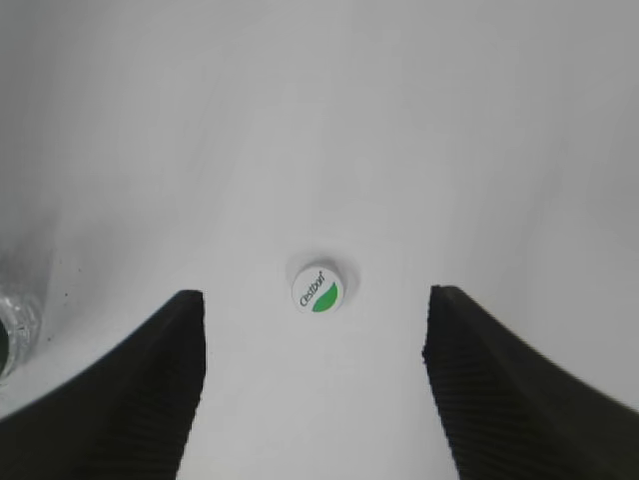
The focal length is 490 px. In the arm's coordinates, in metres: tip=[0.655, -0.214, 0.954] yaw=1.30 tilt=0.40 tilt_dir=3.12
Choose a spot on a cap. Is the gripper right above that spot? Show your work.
Cap: pixel (318, 288)
Spot straight below the gripper: (343, 249)
Gap right in the picture: about -0.016 m
Gap up in the picture: about -0.024 m
Picture right, in the arm's axes = (cos(yaw), sin(yaw)) = (cos(1.30), sin(1.30)) = (0.267, 0.964)
Picture up, in the arm's axes = (-sin(yaw), cos(yaw)) = (-0.964, 0.267)
Move = gap right * picture right + gap up * picture up = -0.016 * (0.267, 0.964) + (-0.024) * (-0.964, 0.267) = (0.019, -0.022) m
Goal = tip + move = (0.655, -0.214) + (0.019, -0.022) = (0.674, -0.236) m
Distance to move = sqrt(0.019^2 + (-0.022)^2) = 0.029 m
Lined up (within 0.02 m)? 0.029 >= 0.02, so no
